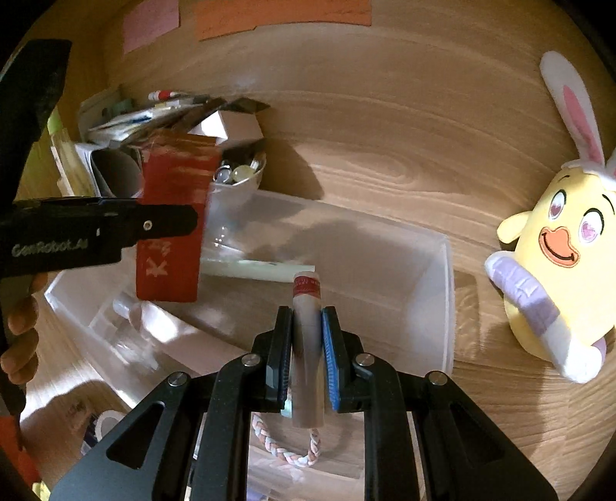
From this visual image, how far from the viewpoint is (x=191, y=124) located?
19.4 cm

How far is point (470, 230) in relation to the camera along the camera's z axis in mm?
232

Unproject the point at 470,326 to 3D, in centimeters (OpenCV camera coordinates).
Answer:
(15.0, 6.4, 16.9)

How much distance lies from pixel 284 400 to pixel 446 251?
12.4cm

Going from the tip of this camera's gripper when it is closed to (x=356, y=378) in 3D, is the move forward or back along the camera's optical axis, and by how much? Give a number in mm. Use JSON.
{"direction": "back", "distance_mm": 56}

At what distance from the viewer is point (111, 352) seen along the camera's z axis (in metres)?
0.15

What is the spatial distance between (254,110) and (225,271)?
0.18 meters

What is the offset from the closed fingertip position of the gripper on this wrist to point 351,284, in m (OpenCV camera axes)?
(0.040, -0.012, 0.072)

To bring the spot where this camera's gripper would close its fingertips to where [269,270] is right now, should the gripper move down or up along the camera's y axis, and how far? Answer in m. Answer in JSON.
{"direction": "up", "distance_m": 0.025}

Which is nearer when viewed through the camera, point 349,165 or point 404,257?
point 404,257

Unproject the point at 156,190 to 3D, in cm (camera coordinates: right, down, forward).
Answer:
(-9.8, -4.4, 13.3)

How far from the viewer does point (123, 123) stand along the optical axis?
18.0cm

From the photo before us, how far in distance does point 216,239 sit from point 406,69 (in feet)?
0.83

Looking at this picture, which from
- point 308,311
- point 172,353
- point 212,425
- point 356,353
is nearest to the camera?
point 212,425

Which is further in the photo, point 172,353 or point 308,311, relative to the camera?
point 172,353

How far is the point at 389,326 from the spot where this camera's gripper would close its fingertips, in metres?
0.08

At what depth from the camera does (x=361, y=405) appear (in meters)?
0.07

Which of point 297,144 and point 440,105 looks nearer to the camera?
point 440,105

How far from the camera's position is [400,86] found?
0.17 meters

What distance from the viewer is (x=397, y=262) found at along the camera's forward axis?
0.16 metres

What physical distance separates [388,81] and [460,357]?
0.25 m

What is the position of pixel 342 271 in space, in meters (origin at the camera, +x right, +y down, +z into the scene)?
(0.032, 0.013, 0.196)

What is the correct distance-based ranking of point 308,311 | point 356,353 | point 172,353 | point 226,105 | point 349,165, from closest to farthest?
point 356,353
point 308,311
point 172,353
point 226,105
point 349,165

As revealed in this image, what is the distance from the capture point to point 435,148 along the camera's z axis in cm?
19.5

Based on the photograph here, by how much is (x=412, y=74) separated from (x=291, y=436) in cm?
30.3

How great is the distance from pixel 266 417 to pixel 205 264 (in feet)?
0.44

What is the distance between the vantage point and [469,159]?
0.18m
